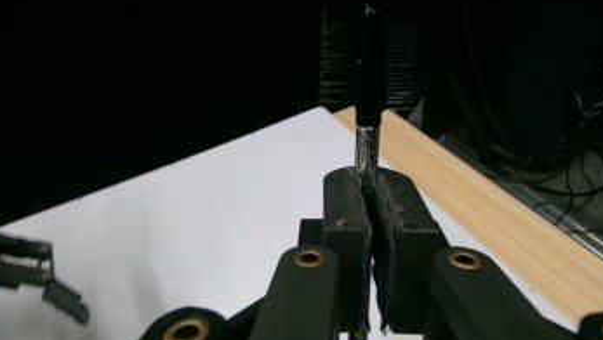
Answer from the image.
I'm checking: the point at 164,181 further than 40 cm from the camera?
yes
What distance separates the point at 515,274 from the camera? A rough figure will do. Use a full sentence.
The distance between the lens and the point at 515,274 is 35 cm.
Find the real distance, not the image one, between the point at 464,137 and the point at 65,245. A rough figure will do. Use a full sentence.
The actual distance between the point at 464,137 and the point at 65,245 is close to 133 cm.
The point at 464,137 is how far from the camera? A rough figure will do. Use a full sentence.
From the lens, the point at 464,137 is about 141 cm away.
Between the point at 360,215 and the point at 65,245, which is at greater depth? Use a full sentence.
In terms of distance to the camera, between the point at 360,215 and the point at 65,245 the larger belongs to the point at 65,245.
Estimate the depth separation of the point at 47,179 relative to the point at 190,266. A rough figure will do. Use a full sentence.
Taking the point at 190,266 as the reference, the point at 47,179 is farther away by 34 cm.
Distance from the point at 190,266 to the point at 164,181? A rough figure will do. Use a full sentence.
Between the point at 164,181 and the point at 190,266, the distance is 16 cm.
